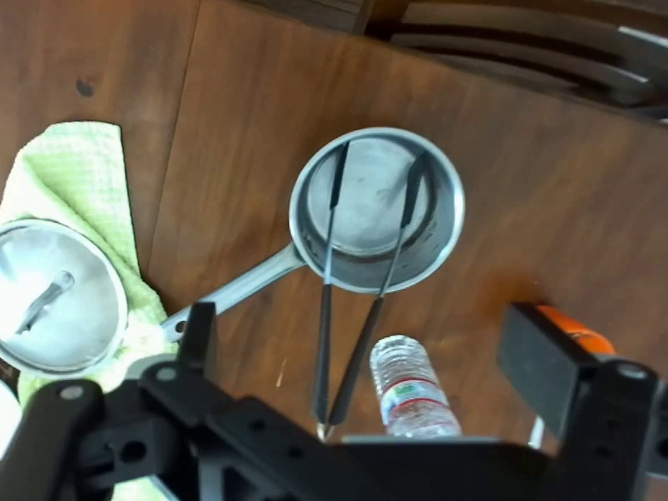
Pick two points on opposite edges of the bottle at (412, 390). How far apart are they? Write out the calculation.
True size ≈ 5.8 cm
Endpoints: (380, 405), (436, 380)
Size in the image = √((436 - 380)² + (405 - 380)²) = 61 px
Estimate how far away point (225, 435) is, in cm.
8.8
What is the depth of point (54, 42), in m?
0.523
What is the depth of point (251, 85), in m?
0.522
